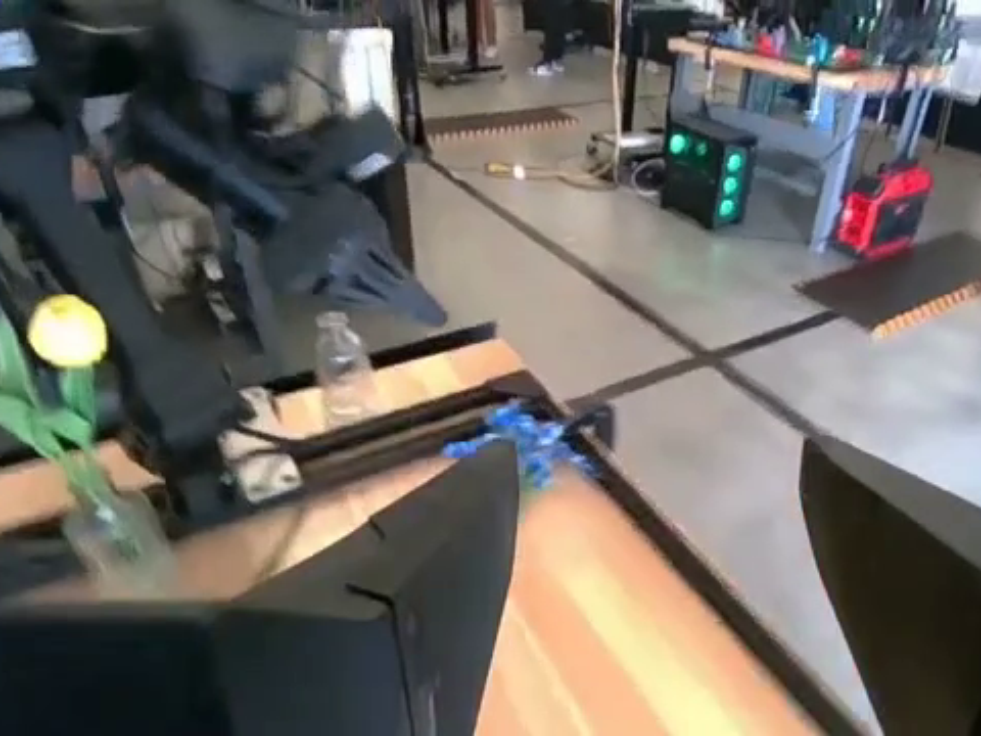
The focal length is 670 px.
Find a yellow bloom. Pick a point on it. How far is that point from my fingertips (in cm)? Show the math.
Where the fingertips would meet: pixel (652, 476), depth ~ 10.9 cm
Yellow bloom: pixel (66, 326), depth ~ 40.7 cm
Ahead = object depth - fingertip depth = 40.7 - 10.9 = 29.8 cm
Right of the fingertips ~ -33.2 cm
Down from the fingertips ~ -4.1 cm
Straight-line distance = sqrt(ahead**2 + right**2 + down**2) = sqrt(29.8**2 + (-33.2)**2 + (-4.1)**2) = 44.8 cm
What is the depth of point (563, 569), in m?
0.62
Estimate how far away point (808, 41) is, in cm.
327.7
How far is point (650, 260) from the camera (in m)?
3.30
